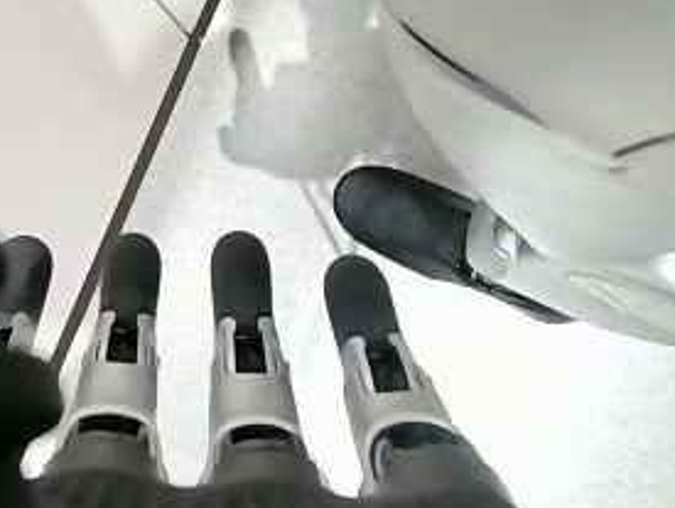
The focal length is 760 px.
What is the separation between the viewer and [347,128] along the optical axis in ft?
2.126

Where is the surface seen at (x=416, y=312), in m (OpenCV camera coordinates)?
(0.057, 0.042, 0.658)

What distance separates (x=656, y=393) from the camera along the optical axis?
66.1 centimetres

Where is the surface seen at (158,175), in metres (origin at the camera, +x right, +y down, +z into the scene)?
(-0.150, -0.064, 0.646)

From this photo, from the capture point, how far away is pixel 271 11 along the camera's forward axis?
640 millimetres

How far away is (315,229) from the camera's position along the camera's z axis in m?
0.653

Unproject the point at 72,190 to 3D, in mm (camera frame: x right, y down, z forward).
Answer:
(-168, -37, 474)

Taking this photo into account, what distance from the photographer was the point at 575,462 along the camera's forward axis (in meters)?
0.662

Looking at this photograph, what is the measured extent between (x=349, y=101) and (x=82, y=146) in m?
0.260

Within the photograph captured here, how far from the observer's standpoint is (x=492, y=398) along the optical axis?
660 mm

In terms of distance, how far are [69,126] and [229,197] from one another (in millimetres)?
230

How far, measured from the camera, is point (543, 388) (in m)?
0.661

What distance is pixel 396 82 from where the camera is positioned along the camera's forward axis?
64.7 cm

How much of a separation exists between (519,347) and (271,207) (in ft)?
0.688

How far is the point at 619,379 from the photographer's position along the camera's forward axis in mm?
660

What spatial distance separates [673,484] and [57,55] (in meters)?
0.531
